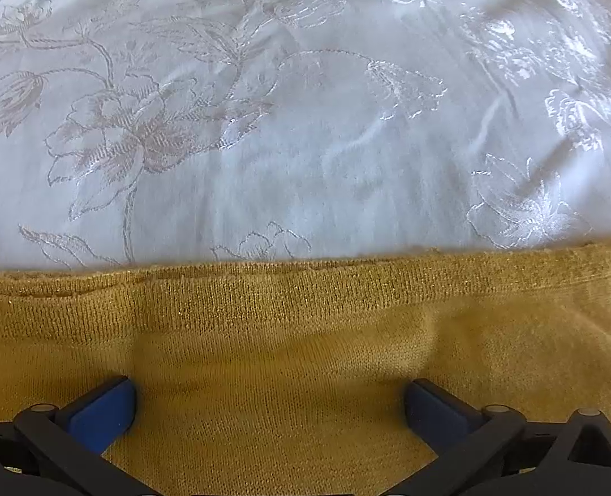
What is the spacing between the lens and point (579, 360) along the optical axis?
140mm

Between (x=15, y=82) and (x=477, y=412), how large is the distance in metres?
0.24

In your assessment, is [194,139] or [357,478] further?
[194,139]

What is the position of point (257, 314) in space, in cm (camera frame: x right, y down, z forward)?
(-1.5, 2.1, 13.0)

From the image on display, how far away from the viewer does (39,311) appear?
11.4 cm

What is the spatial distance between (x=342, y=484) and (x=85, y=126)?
0.17m

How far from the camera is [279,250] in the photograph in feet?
0.47

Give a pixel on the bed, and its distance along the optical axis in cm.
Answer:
(219, 78), 17.9 cm

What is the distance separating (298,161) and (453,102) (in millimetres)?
97

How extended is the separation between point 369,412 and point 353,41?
18.7cm

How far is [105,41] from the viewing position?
0.612 feet

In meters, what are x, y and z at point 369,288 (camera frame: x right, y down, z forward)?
(0.022, 0.013, 0.141)

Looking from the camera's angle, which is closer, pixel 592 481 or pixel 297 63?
pixel 592 481

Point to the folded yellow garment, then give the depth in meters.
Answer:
[287,355], 0.124 meters

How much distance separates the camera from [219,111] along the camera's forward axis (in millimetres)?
168

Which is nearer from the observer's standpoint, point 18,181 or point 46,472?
point 46,472

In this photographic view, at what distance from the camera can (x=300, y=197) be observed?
0.15 metres

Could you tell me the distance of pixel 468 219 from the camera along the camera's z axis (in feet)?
0.54

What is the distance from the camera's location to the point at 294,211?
0.493 ft
